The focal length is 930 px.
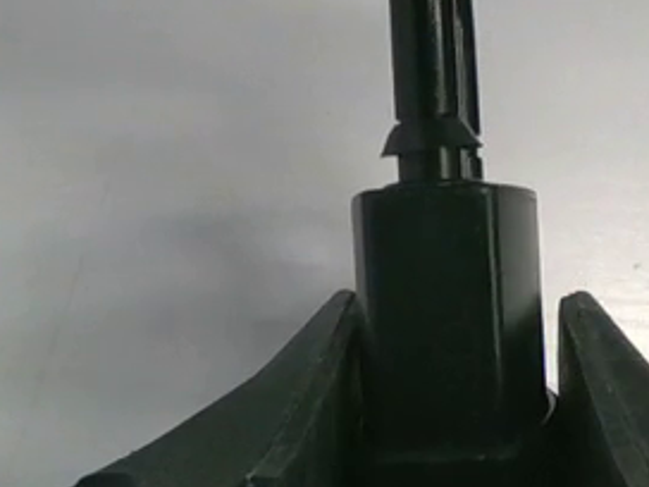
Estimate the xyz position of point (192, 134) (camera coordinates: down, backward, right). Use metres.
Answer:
(-0.023, -0.203, -0.027)

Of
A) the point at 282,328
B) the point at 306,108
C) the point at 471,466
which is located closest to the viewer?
the point at 471,466

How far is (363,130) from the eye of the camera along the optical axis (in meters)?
0.201

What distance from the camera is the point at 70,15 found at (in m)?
0.223

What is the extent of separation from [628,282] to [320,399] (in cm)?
9.5

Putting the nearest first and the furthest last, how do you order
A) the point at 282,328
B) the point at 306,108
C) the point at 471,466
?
the point at 471,466
the point at 282,328
the point at 306,108

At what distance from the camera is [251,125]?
0.203 meters

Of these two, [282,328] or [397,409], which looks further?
[282,328]

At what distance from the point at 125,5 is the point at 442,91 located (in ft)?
0.414

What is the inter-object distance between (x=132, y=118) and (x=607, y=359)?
12.9cm

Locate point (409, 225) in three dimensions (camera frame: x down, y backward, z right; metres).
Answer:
(-0.002, -0.114, 0.011)

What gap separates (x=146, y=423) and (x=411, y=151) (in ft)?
0.263

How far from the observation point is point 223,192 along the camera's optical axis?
195mm

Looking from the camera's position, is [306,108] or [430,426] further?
[306,108]

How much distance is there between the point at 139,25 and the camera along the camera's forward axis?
0.220 m

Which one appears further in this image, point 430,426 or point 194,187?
point 194,187

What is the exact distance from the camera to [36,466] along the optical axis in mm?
170

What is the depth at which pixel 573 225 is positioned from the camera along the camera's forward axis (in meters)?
0.185

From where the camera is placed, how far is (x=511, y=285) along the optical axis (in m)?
0.113

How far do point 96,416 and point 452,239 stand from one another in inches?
3.43

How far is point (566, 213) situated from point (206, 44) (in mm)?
91

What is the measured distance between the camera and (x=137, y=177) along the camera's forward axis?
0.199 metres

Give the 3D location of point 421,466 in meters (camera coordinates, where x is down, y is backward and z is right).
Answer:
(0.026, -0.110, 0.011)
